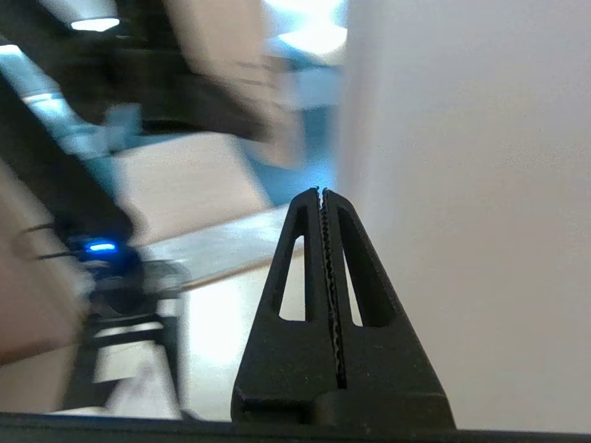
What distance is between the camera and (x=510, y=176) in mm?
476

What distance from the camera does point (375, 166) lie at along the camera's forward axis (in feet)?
3.387

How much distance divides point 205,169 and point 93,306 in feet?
4.106

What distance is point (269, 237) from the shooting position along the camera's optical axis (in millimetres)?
1420

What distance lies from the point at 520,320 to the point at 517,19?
34.1 cm

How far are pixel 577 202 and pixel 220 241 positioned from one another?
115.7 cm

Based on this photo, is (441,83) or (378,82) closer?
(441,83)

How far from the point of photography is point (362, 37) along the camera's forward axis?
0.984 metres

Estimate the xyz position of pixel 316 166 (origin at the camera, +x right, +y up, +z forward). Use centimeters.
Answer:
(9.1, 23.7, 172.3)

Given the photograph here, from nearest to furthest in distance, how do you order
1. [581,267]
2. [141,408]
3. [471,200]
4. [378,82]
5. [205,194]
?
1. [581,267]
2. [141,408]
3. [471,200]
4. [378,82]
5. [205,194]

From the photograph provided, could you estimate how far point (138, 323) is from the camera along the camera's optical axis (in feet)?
1.827

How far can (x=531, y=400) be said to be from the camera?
1.564 ft

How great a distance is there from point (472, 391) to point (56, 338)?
1.062 meters

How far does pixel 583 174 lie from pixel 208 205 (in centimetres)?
134.2

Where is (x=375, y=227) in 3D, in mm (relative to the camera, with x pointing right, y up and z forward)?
(214, -18, 1083)

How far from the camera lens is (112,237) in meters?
0.511

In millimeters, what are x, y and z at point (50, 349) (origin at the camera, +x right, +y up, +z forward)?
(-721, -376, 1138)

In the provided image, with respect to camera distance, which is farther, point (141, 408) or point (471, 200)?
point (471, 200)

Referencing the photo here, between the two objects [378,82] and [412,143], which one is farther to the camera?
[378,82]

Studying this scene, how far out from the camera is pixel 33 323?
1.021 meters

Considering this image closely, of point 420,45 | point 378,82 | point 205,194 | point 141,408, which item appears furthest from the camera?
point 205,194

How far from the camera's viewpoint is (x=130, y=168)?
179.1cm

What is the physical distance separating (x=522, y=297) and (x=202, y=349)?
2.889 ft
